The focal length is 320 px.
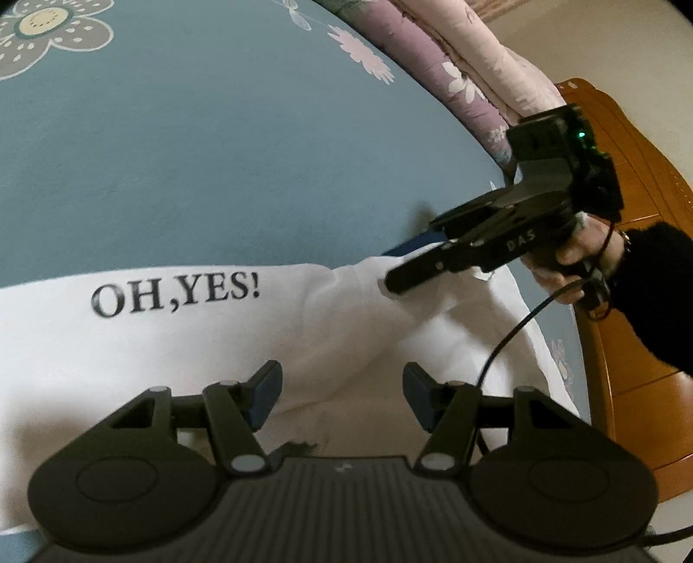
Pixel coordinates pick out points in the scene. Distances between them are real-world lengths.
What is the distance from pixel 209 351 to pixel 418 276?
0.15 metres

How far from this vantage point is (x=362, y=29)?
1.562ft

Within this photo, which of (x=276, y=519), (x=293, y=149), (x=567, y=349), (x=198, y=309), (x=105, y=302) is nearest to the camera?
(x=276, y=519)

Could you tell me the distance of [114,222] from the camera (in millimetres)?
130

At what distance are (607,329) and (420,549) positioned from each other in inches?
39.47

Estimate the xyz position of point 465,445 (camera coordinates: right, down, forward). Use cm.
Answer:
(2.7, 3.7, 6.9)

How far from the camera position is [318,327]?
0.20 meters

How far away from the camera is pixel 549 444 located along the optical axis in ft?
0.20

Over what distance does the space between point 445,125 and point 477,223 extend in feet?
1.34

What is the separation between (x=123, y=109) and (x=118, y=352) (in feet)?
0.51

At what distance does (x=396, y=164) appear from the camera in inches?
13.74

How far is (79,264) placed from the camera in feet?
0.37

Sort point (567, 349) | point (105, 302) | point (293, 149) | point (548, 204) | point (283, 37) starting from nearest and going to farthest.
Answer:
1. point (105, 302)
2. point (548, 204)
3. point (293, 149)
4. point (283, 37)
5. point (567, 349)

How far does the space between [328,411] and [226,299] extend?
8.7 centimetres

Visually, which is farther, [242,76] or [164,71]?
[242,76]

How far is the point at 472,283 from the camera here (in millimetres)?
348

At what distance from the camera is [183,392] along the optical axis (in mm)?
130

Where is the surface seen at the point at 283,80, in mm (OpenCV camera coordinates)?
(-68, -214, 266)

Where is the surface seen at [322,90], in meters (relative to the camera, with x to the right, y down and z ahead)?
(-0.033, -0.225, 0.304)

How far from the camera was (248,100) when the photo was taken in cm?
22.5

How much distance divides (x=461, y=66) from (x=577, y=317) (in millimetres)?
770

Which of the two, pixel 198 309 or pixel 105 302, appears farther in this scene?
pixel 198 309
